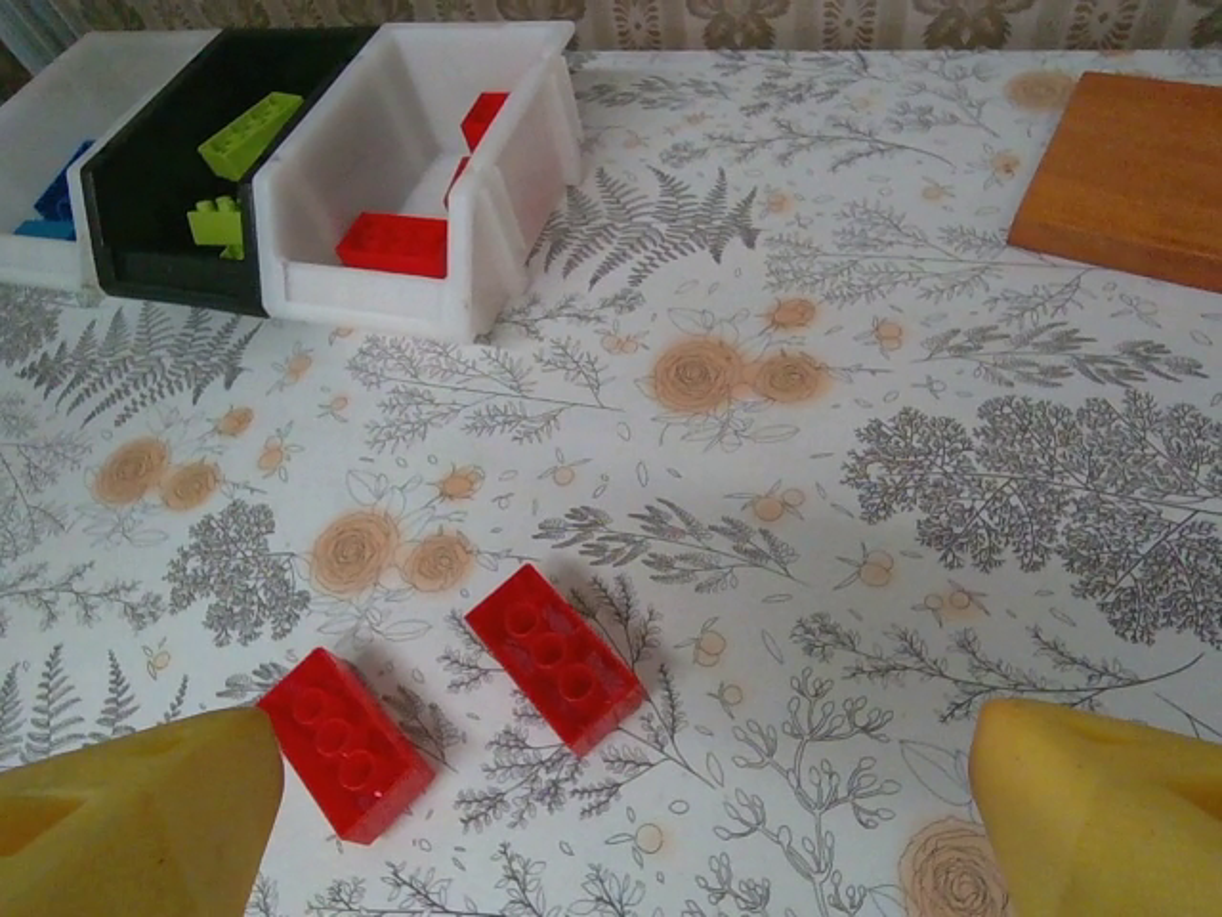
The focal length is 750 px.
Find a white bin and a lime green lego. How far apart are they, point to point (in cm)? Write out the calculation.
White bin: at (379, 148), depth ~ 42.6 cm
Lime green lego: at (231, 151), depth ~ 44.3 cm
Gap in the image plane ~ 9.4 cm
Depth gap = 44.3 - 42.6 = 1.7 cm
Distance = sqrt(gap in the image plane**2 + depth gap**2) = sqrt(9.4**2 + 1.7**2) = 9.6 cm
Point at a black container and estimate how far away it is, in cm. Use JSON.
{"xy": [142, 182], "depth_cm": 42.1}
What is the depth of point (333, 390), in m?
0.384
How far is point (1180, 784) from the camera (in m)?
0.069
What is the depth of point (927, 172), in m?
0.391
